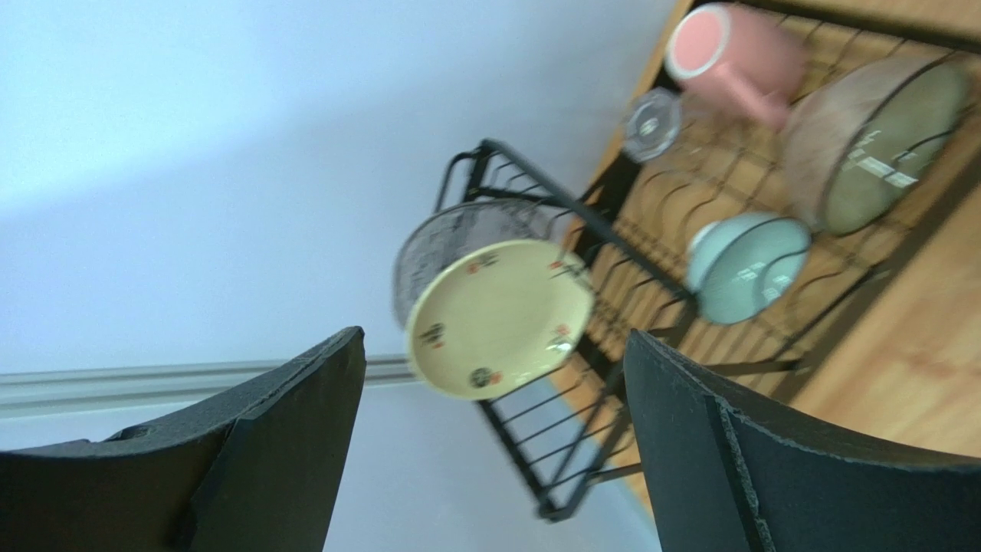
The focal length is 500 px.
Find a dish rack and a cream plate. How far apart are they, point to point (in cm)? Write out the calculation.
Dish rack: at (737, 349), depth ≈ 51.1 cm
Cream plate: at (499, 317), depth ≈ 39.7 cm
Offset in the image plane ≈ 25.0 cm
Depth offset = 51.1 − 39.7 = 11.4 cm
Distance = √(offset in the image plane² + depth offset²) = √(25.0² + 11.4²) = 27.5 cm
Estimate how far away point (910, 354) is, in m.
0.395
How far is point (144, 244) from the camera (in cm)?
46.8
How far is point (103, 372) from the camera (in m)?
0.516
